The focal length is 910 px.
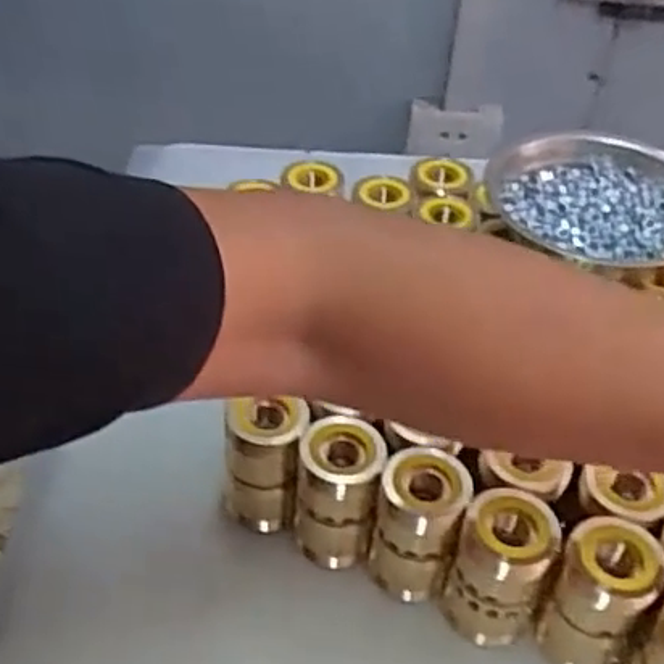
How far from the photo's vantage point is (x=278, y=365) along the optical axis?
12.64 inches

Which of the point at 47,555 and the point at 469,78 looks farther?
the point at 469,78

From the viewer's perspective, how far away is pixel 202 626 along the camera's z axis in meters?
0.43

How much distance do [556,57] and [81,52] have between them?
0.44m

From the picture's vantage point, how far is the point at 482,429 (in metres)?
0.34

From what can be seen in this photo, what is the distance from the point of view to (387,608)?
0.45 meters

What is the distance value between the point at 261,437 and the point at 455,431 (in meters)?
0.11

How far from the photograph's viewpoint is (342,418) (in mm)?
439

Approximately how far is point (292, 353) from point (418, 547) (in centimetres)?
14.1

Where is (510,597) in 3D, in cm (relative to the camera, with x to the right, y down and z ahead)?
(7.8, 11.7, 40.5)

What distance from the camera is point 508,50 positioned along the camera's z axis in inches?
35.14

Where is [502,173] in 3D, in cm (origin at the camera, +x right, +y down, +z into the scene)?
(10.3, -9.6, 56.5)

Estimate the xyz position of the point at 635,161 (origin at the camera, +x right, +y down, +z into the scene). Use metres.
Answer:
(0.182, -0.102, 0.563)

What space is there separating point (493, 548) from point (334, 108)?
20.57 inches

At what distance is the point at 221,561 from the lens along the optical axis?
1.500 feet

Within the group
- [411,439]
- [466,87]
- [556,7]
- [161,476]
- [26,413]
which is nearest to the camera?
[26,413]

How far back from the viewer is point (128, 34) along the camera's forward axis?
716 mm

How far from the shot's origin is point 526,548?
393 mm

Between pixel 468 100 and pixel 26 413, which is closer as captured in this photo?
pixel 26 413

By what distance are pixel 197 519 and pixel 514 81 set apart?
0.61 m

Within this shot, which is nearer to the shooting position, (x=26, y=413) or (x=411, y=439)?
(x=26, y=413)

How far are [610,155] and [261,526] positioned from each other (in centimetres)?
30.8

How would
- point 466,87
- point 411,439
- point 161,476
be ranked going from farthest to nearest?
1. point 466,87
2. point 161,476
3. point 411,439
